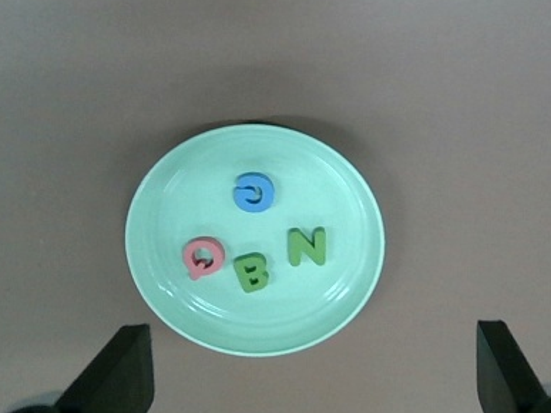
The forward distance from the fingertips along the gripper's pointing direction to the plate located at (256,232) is 27.8 centimeters.
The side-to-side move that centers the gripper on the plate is 6.2 centimeters to the left.
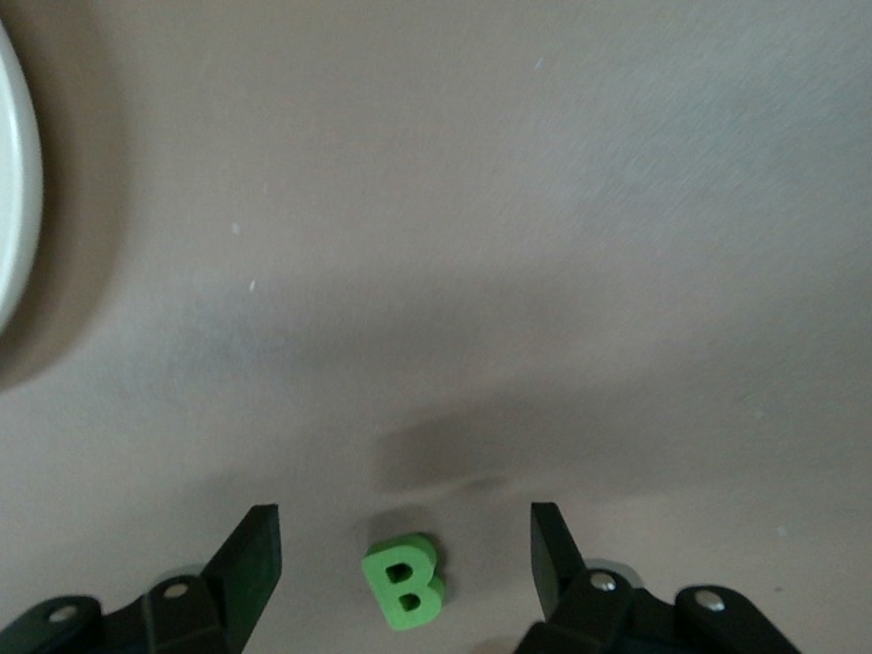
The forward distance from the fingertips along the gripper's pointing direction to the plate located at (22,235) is 1.1 centimeters.
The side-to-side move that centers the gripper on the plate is 12.0 centimeters to the left.
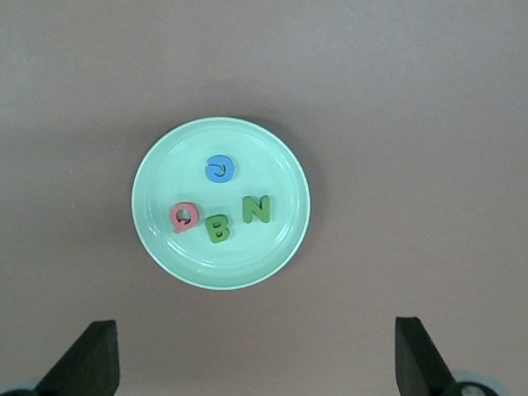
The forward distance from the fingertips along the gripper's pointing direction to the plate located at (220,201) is 38.1 centimeters.
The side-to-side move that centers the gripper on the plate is 6.3 centimeters to the left.
